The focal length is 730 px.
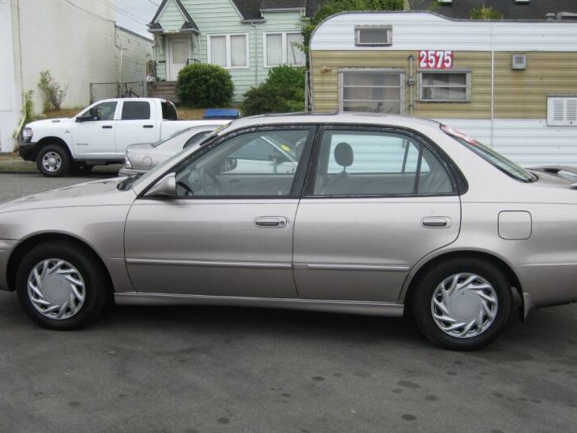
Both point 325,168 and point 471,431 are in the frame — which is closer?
point 471,431

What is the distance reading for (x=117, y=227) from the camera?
5.14 metres

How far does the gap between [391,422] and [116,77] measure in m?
32.4

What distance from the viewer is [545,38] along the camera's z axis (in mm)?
11241

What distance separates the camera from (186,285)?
16.8 ft

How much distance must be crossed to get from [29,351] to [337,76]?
24.6 ft

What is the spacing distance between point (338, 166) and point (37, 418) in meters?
2.53

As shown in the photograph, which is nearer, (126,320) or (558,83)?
(126,320)

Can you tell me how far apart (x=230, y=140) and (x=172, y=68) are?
26.8m

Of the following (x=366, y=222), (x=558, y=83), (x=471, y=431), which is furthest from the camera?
(x=558, y=83)

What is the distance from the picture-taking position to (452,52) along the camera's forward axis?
1125 cm

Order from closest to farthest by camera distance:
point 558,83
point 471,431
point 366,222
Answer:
point 471,431 → point 366,222 → point 558,83

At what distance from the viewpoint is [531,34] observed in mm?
11235

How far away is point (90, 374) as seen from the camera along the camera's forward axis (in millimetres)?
4480

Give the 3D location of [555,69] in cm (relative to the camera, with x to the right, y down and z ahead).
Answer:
(414, -227, 1135)

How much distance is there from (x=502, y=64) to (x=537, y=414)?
834cm

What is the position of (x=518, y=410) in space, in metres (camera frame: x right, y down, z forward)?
(1.28, 1.07, 4.04)

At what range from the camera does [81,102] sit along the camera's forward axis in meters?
29.7

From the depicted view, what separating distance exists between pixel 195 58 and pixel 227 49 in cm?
139

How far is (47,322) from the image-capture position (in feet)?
17.3

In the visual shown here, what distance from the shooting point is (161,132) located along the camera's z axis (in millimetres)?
16629

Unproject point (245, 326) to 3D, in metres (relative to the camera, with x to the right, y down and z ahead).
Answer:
(-0.33, 0.83, 5.52)

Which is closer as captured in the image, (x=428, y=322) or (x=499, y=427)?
(x=499, y=427)
